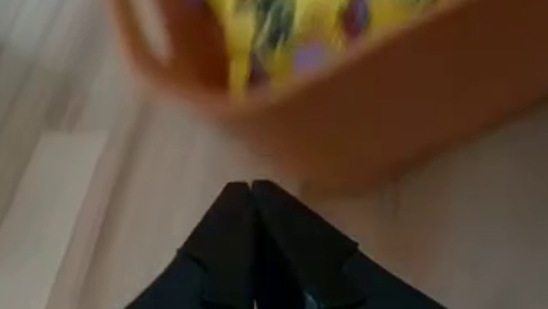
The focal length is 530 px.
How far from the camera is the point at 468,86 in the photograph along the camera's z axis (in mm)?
151

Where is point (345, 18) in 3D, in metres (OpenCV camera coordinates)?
(0.020, -0.038, 0.152)

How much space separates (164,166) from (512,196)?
12.0 cm

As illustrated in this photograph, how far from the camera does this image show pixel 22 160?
241 millimetres

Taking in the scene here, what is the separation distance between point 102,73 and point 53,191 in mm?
63

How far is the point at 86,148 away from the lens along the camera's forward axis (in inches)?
9.05

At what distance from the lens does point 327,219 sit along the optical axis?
0.18 meters

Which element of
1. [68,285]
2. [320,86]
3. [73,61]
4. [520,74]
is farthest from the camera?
[73,61]

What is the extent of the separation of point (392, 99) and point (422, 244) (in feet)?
0.16

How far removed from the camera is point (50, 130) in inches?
9.58

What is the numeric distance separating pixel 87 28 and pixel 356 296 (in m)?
0.25

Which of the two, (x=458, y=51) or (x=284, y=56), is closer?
(x=458, y=51)

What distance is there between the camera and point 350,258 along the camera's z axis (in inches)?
2.96

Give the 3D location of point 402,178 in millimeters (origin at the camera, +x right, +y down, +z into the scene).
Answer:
(40, 7, 176)

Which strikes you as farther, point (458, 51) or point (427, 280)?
point (427, 280)

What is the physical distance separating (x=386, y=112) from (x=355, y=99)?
0.049 feet

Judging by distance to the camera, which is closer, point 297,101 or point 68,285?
point 297,101

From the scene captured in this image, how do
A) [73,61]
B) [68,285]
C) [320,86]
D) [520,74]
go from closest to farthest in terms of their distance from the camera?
[320,86] → [520,74] → [68,285] → [73,61]

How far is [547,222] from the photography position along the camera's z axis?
0.16 m

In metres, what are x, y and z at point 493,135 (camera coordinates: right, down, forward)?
(0.066, -0.006, 0.173)

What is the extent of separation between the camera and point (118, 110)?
0.765 ft

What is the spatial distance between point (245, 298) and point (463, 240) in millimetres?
114

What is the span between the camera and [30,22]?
293 millimetres
